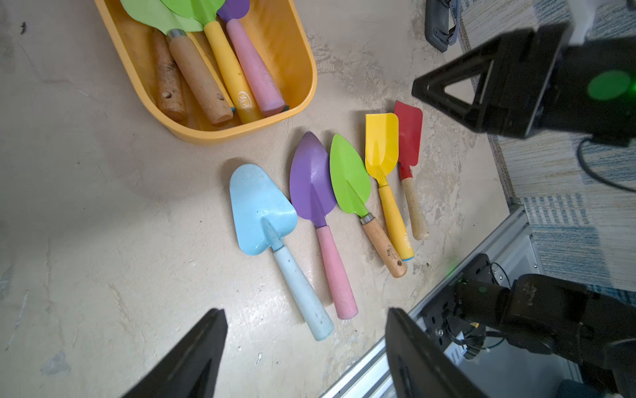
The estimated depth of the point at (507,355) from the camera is 43.5 cm.
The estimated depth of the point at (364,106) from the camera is 34.3 cm.
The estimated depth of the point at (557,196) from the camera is 47.4 cm.
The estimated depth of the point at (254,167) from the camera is 24.2 cm.
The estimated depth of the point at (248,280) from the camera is 24.4 cm.
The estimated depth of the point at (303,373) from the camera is 26.1 cm.
